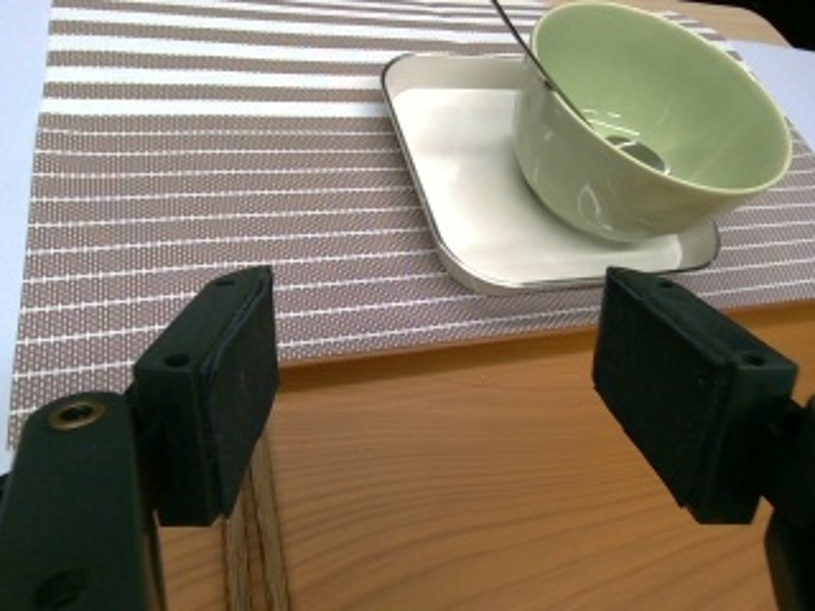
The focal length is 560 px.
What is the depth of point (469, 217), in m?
0.258
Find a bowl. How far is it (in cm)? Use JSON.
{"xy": [671, 100], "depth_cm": 28.3}
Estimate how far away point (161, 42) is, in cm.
27.5
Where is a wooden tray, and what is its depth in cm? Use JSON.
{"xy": [472, 497], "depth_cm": 18.5}
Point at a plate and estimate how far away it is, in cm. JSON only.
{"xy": [508, 248], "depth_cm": 25.4}
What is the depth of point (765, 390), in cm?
7.2
